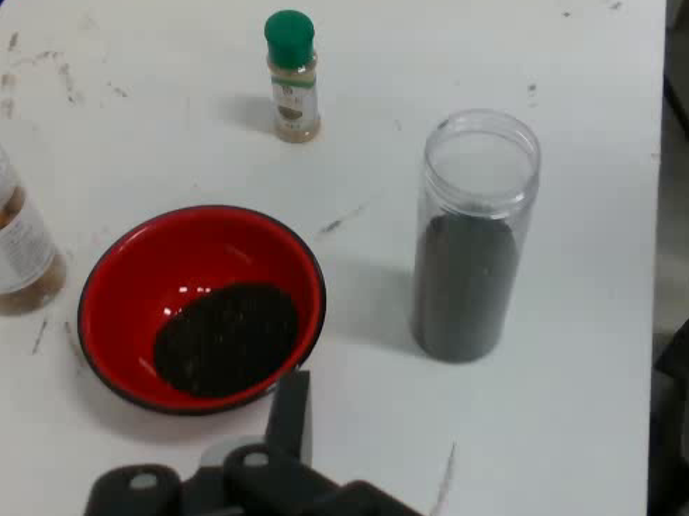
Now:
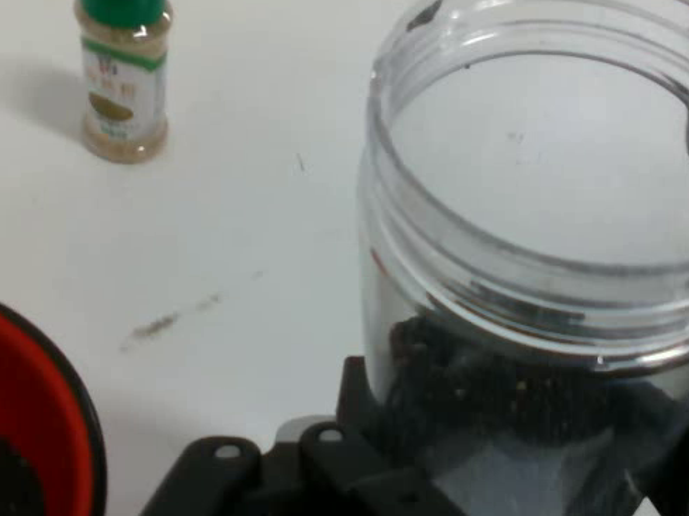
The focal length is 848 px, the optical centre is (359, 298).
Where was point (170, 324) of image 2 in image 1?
[339, 224]
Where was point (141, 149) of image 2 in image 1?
[307, 133]
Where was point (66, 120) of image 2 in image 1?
[263, 124]
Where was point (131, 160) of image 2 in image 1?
[302, 141]
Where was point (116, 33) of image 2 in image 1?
[289, 71]
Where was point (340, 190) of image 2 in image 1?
[424, 137]
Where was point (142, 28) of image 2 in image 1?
[303, 66]
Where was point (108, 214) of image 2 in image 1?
[296, 172]
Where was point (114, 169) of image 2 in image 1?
[294, 147]
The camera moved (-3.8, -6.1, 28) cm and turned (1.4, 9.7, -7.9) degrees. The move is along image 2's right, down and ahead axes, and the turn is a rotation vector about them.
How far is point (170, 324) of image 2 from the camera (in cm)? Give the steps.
In image 1: (339, 224)
Lens distortion: small
Corrected for the turn = (339, 224) rotated by (-1.4, -9.7, 7.9) degrees = (203, 232)
Parallax in y = 232 - 324 = -92 px
Pixels from centre = 232 - 298 = -66 px
Depth = (focal length * move down - pixels from centre * move ahead) / parallax = (848 * (-6.1) - (-66) * 28) / (-92) = (-5172.8 - (-1848)) / (-92) = -3324.8 / (-92) = 36.1 cm
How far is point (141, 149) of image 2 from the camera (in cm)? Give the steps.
In image 1: (307, 133)
Lens distortion: small
Corrected for the turn = (307, 133) rotated by (-1.4, -9.7, 7.9) degrees = (184, 135)
Parallax in x = 184 - 141 = 43 px
Pixels from centre = 184 - 359 = -175 px
Depth = (focal length * move right - pixels from centre * move ahead) / parallax = (848 * (-3.8) - (-175) * 28) / 43 = (-3222.4 - (-4900)) / 43 = 1677.6 / 43 = 39.0 cm
